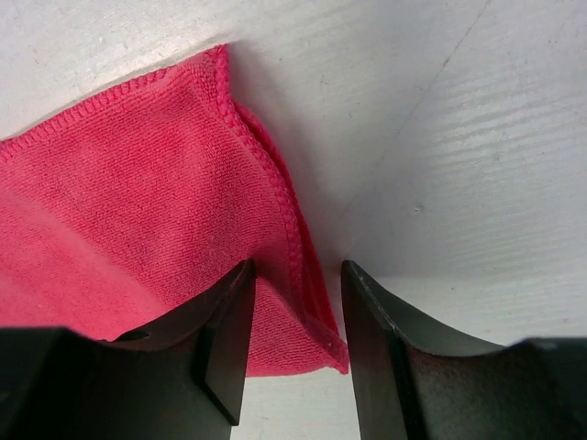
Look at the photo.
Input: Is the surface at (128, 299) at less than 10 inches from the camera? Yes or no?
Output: yes
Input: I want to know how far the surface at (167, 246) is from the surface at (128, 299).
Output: ~1.9 inches
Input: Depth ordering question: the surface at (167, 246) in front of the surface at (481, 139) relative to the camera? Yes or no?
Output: no
